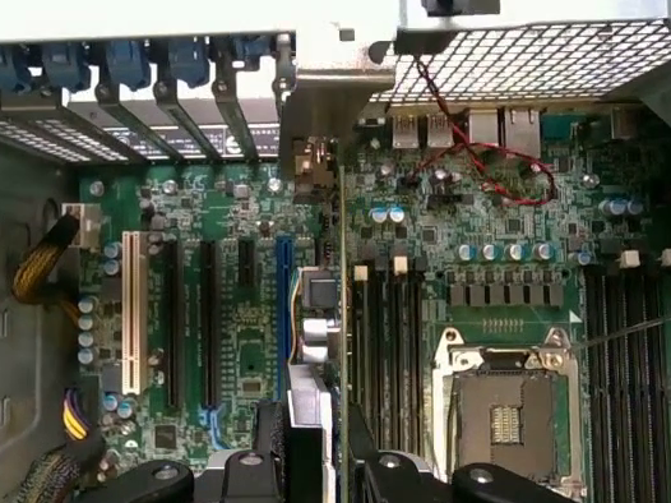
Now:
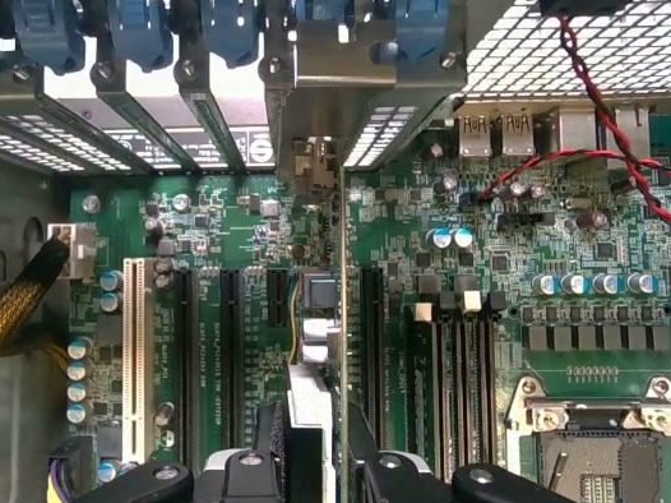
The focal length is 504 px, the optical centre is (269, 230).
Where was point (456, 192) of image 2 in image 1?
[393, 177]
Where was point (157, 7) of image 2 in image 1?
[138, 48]
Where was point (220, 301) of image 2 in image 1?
[200, 267]
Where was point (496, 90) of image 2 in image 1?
[414, 95]
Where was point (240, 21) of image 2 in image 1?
[195, 55]
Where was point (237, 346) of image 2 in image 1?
[215, 302]
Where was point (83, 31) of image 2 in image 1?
[89, 62]
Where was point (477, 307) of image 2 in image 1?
[404, 269]
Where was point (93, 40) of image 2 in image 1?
[96, 68]
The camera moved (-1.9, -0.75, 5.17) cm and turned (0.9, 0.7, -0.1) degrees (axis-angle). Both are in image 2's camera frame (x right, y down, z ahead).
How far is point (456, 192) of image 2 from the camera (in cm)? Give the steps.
Match in image 1: (393, 177)
Lens distortion: small
Corrected for the turn = (393, 177) rotated by (-0.9, -0.7, 0.1) degrees = (386, 185)
Parallax in x = 386 - 456 = -70 px
Pixels from centre = 386 - 269 = 117 px
Depth = (focal length × move right - pixels from centre × move ahead) / parallax = (504 × (-1.9) - 117 × 5.17) / (-70) = (-957.6 - 604.89) / (-70) = -1562.49 / (-70) = 22.3 cm
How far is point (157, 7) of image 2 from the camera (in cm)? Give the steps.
Match in image 1: (138, 48)
Lens distortion: small
Corrected for the turn = (138, 48) rotated by (-0.9, -0.7, 0.1) degrees = (132, 56)
Parallax in y = 56 - 7 = 49 px
Pixels from centre = 56 - 230 = -174 px
Depth = (focal length × move down - pixels from centre × move ahead) / parallax = (504 × (-0.75) - (-174) × 5.17) / 49 = (-378 - (-899.58)) / 49 = 521.58 / 49 = 10.6 cm
